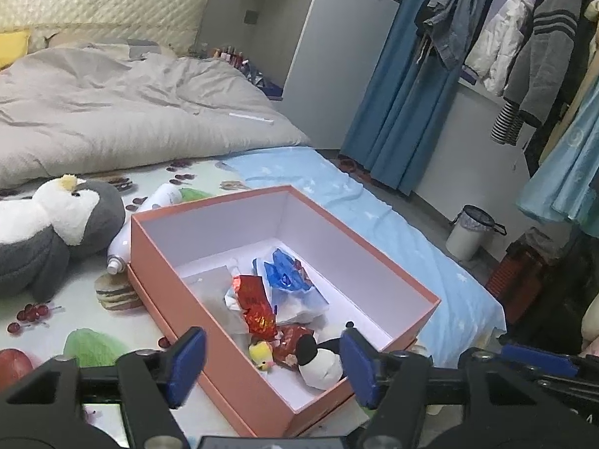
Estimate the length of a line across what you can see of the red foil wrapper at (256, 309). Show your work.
Actual size ≈ 10.0 cm
Opposite edges: (244, 275), (268, 340)
Size in the image = √((268 − 244)² + (340 − 275)²) = 69 px
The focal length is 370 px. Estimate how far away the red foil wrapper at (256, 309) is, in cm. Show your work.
Depth = focal length × actual size ÷ size in the image = 370 × 10.0 ÷ 69 = 53.6 cm
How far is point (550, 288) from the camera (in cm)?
133.8
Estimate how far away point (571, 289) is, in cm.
119.0
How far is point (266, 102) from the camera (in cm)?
136.2
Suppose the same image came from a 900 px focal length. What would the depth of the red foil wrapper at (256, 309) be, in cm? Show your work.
Depth = focal length × actual size ÷ size in the image = 900 × 10.0 ÷ 69 = 130.4 cm
